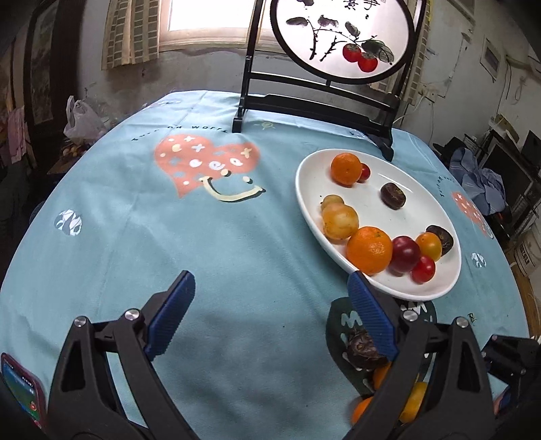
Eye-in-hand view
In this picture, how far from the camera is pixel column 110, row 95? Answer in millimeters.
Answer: Maybe 802 millimeters.
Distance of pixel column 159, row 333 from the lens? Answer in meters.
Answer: Roughly 0.064 meters from the viewpoint.
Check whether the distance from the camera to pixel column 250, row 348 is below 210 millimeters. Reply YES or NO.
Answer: YES
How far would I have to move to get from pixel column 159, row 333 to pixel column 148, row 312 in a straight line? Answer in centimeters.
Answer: approx 1.1 centimeters
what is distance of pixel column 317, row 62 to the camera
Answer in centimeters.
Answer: Around 33.9 centimeters.
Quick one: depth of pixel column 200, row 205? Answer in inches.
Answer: Somewhere near 8.5 inches.
